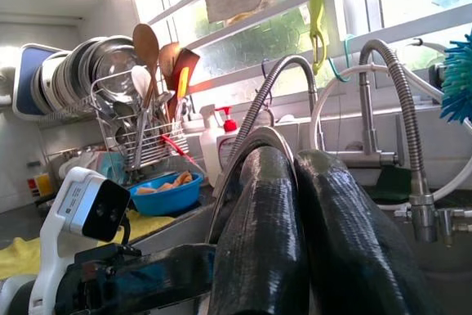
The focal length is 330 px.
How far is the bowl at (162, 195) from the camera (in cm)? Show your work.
Physical size: about 13.9 cm
Endpoints: (134, 204), (200, 185)
Size in pixels = sqrt((200 - 134)^2 + (204 - 185)^2) = 69 px
Distance from the camera = focal length * physical size / size in pixels = 330 * 13.9 / 69 = 66.5 cm
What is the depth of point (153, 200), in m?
0.65
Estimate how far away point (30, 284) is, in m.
0.20
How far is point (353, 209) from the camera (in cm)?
6.4
